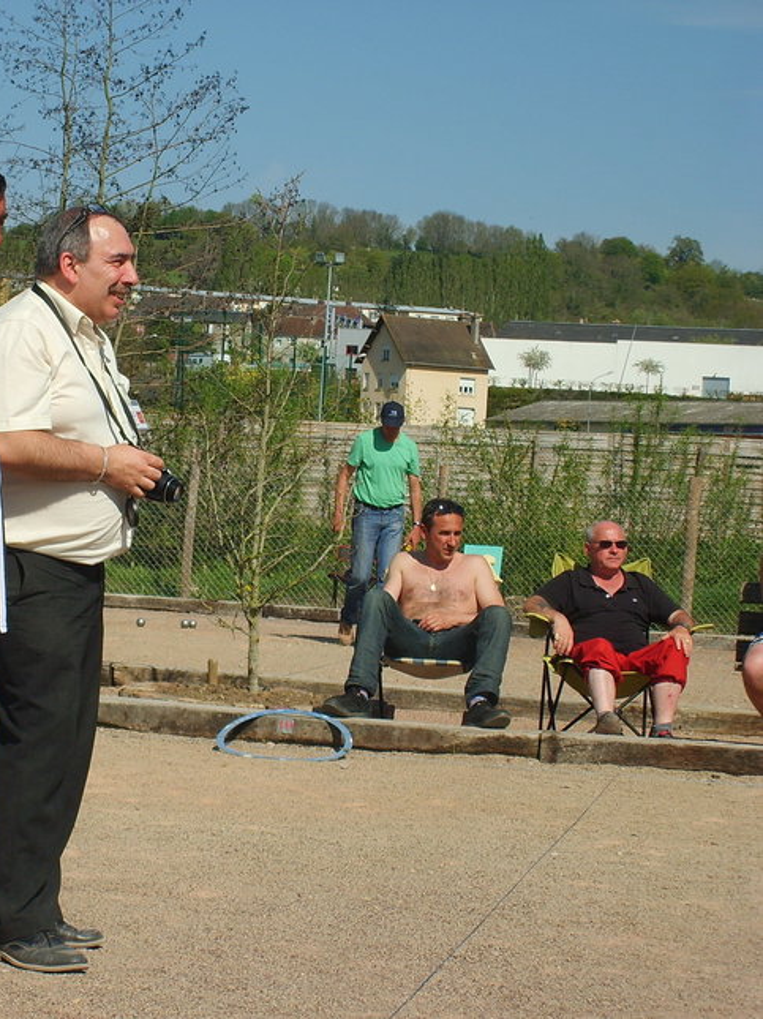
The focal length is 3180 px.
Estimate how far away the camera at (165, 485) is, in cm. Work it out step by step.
Endpoints: (172, 473), (151, 501)
Physical size ~ 7.8 cm
Size in the image = sqrt((172 - 151)**2 + (501 - 473)**2) = 35 px
Depth = focal length * physical size / size in the image = 3180 * 7.8 / 35 = 708.7 cm
